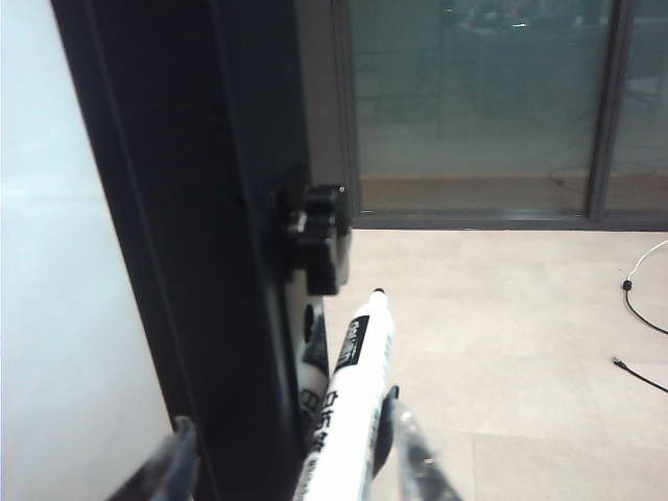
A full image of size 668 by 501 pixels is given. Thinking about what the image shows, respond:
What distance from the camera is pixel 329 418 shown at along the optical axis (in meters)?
0.108

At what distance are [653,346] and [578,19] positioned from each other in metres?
1.268

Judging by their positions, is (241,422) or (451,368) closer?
(241,422)

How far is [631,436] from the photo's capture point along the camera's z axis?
44.58 inches

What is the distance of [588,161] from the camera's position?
209.1cm

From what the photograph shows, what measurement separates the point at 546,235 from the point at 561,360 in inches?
36.40

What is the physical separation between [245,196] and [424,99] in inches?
84.44

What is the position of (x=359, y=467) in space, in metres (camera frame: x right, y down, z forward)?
(0.004, 0.045, 0.098)

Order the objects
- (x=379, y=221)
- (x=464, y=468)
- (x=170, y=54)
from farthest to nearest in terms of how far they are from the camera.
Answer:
(x=379, y=221), (x=464, y=468), (x=170, y=54)

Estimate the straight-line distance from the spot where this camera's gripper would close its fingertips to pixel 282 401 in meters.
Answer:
0.007

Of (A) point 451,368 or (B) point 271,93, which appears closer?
(B) point 271,93

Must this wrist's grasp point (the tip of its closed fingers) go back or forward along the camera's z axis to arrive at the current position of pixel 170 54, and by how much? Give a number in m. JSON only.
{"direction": "back", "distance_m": 0.030}

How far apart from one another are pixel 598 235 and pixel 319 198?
2.376 meters

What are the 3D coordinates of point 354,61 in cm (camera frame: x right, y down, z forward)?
(6.2, -81.3, 205.9)

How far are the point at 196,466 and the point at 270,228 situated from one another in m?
0.052

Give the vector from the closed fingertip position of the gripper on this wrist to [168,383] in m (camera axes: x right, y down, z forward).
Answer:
(-0.028, -0.008, 0.007)

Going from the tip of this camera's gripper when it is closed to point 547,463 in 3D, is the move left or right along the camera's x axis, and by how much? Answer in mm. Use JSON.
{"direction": "right", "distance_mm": 480}

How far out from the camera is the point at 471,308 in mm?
1678

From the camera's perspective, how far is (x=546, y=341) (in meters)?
1.485

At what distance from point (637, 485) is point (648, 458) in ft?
0.308

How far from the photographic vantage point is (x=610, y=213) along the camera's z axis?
2.168 meters

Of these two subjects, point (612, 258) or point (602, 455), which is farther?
point (612, 258)

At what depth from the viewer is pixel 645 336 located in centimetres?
147.8

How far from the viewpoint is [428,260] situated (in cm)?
203.2

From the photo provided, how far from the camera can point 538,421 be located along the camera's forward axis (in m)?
1.198

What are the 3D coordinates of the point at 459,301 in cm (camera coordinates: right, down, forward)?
(43.5, 18.9, 172.6)

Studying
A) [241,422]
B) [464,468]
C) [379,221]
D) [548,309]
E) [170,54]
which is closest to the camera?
[170,54]
